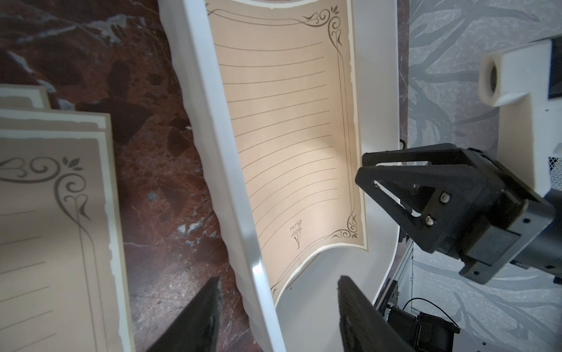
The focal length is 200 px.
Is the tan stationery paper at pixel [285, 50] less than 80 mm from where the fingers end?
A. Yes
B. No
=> B
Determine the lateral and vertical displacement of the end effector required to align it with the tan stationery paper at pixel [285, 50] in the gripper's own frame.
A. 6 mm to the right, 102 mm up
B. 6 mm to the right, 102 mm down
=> A
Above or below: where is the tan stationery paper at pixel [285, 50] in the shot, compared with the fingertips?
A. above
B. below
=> A
